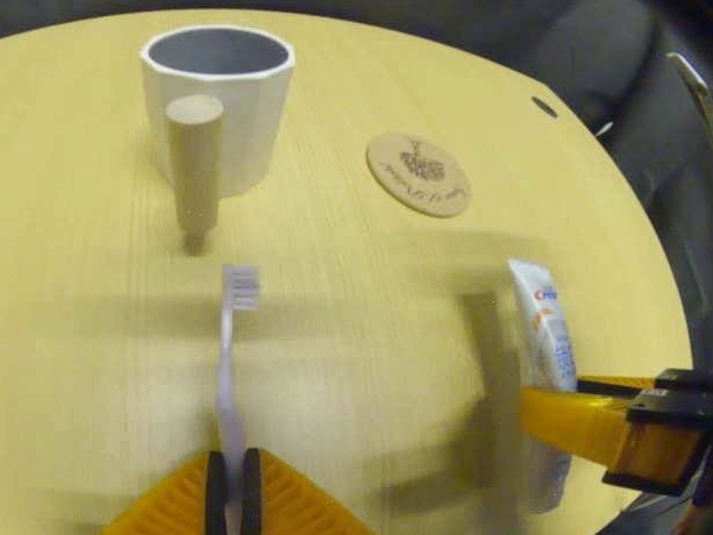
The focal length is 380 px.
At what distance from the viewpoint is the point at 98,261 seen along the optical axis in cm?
18.4

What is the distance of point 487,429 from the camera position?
0.227 metres

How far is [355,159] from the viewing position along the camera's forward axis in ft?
1.008

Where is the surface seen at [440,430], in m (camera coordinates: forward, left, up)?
(0.214, -0.061, -0.112)

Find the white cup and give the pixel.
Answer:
(218, 106)

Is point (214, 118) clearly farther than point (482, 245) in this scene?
No

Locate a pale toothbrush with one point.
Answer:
(226, 364)

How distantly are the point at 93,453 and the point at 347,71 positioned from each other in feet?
1.609

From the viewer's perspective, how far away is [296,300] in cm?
22.0

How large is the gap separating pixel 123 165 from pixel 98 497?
25.4cm

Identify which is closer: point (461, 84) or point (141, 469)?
point (141, 469)

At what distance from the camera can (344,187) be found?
0.933 ft

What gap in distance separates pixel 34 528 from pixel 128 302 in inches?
6.52

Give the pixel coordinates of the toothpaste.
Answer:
(546,339)

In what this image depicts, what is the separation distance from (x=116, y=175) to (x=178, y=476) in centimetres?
23.1

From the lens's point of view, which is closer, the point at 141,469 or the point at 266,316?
the point at 141,469

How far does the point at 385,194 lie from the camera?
0.298m

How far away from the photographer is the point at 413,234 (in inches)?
11.26

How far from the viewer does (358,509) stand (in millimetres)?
170

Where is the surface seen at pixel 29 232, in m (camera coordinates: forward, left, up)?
(0.174, 0.208, 0.034)
